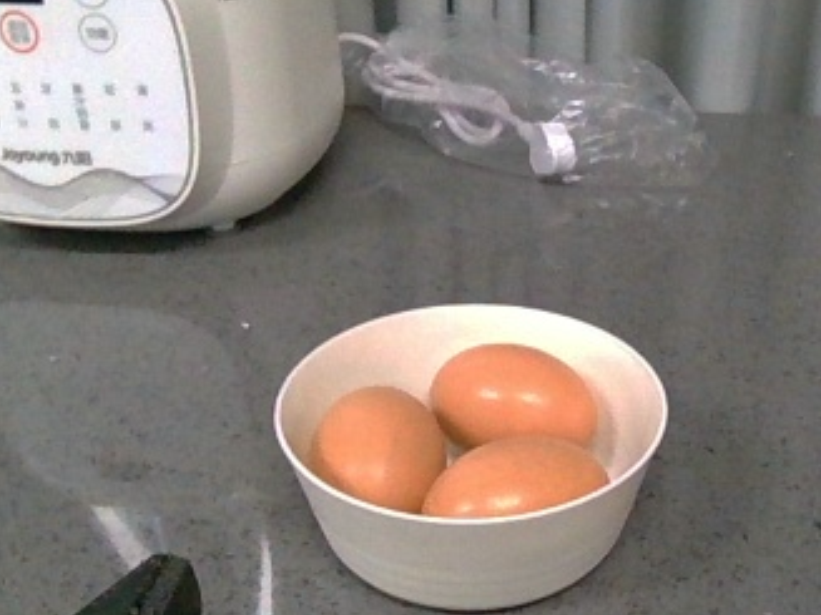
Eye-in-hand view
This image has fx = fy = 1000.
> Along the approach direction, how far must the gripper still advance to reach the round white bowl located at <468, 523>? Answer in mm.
126
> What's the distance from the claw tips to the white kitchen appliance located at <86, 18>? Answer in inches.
16.4
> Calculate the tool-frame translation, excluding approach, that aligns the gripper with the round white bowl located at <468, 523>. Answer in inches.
left: 0.7; down: 3.8
